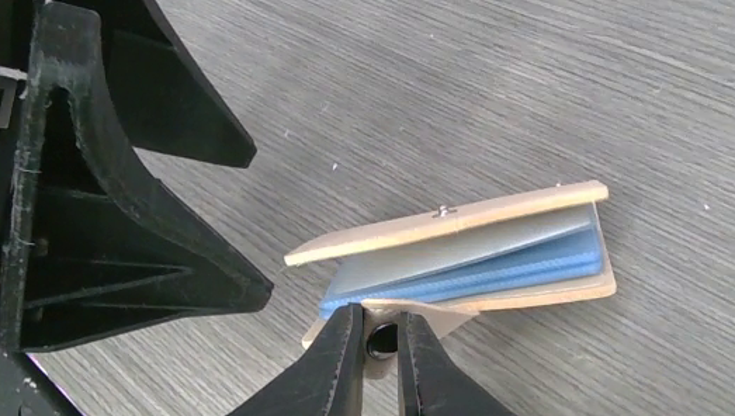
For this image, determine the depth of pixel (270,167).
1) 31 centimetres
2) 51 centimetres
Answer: 1
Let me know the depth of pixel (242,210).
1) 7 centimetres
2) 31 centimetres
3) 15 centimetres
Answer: 2
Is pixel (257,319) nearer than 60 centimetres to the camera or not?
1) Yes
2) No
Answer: 1
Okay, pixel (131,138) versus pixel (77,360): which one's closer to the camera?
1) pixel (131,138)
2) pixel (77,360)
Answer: 1
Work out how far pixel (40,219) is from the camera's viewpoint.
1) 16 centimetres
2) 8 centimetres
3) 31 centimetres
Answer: 1
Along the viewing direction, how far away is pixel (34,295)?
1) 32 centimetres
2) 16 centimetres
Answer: 2
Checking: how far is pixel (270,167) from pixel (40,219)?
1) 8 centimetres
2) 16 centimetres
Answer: 2
